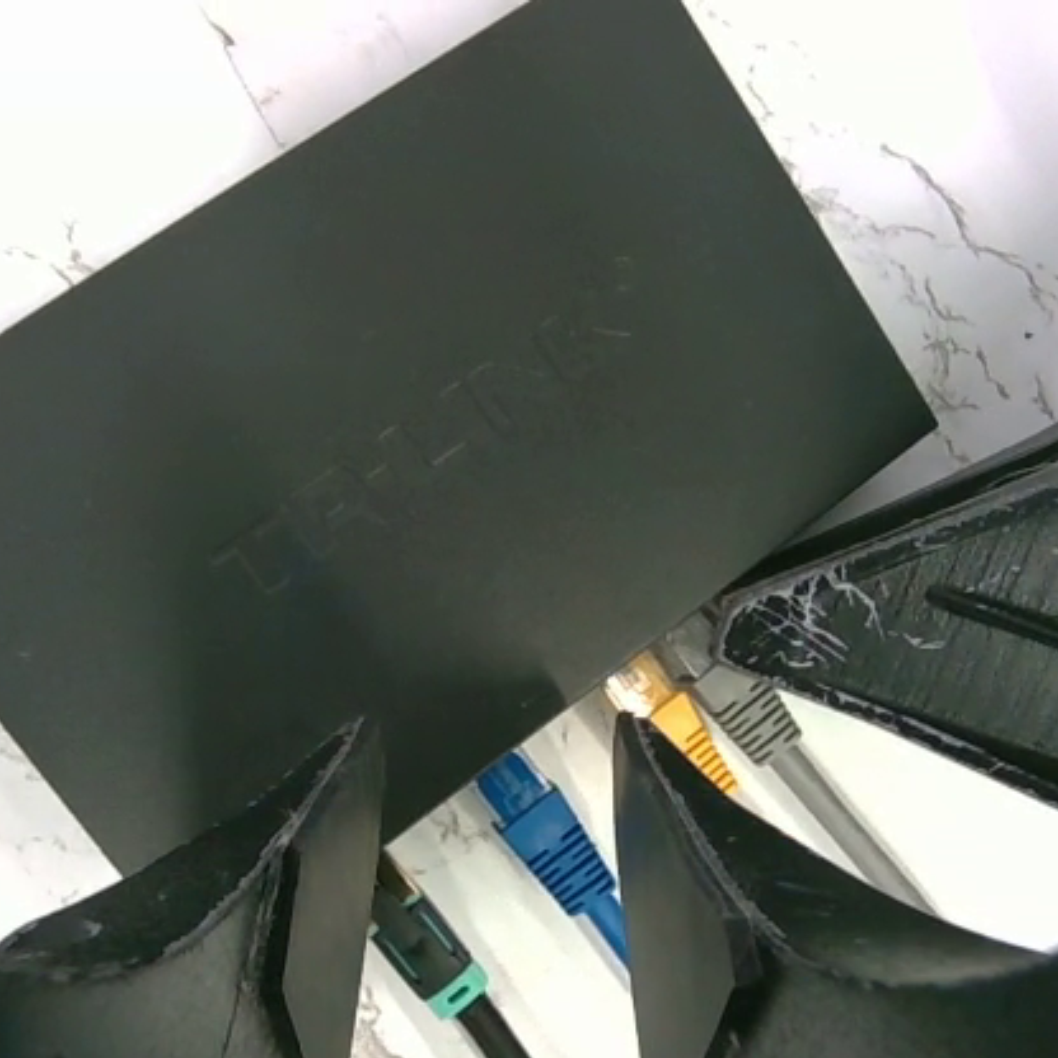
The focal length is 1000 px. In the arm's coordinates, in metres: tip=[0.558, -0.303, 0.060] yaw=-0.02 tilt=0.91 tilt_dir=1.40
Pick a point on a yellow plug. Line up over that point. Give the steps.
Yellow plug: pixel (654, 693)
Going straight down, the gripper lands at: (476, 728)
Offset right in the picture ≈ 0.037 m
Offset up in the picture ≈ 0.004 m
Picture right, in the arm's axes = (cos(yaw), sin(yaw)) = (cos(-0.02), sin(-0.02)) = (1.000, -0.020)
Picture up, in the arm's axes = (-sin(yaw), cos(yaw)) = (0.020, 1.000)
Move = offset right × picture right + offset up × picture up = 0.037 × (1.000, -0.020) + 0.004 × (0.020, 1.000) = (0.037, 0.003) m
Target = tip + move = (0.558, -0.303) + (0.037, 0.003) = (0.595, -0.300) m
Distance to move = √(0.037² + 0.003²) = 0.037 m
Lined up before the move (within 0.02 m)? 0.037 ≥ 0.02, so no
